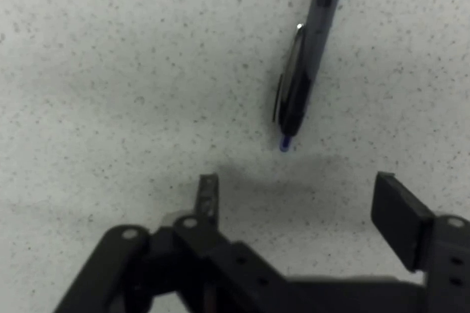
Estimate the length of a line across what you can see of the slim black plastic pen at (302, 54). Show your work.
True size ≈ 1.3 cm
Opposite edges: (290, 51), (320, 60)
Size in pixels = √((320 - 290)² + (60 - 51)²) = 31 px
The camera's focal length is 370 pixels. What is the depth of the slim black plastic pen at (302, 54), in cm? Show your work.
Depth = focal length × true size / size in pixels = 370 × 1.3 / 31 = 15.5 cm
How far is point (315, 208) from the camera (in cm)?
20.4
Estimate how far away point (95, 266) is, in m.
0.099
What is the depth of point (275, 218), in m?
0.209
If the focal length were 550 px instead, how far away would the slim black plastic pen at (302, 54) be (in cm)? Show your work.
Depth = focal length × true size / size in pixels = 550 × 1.3 / 31 = 23.1 cm
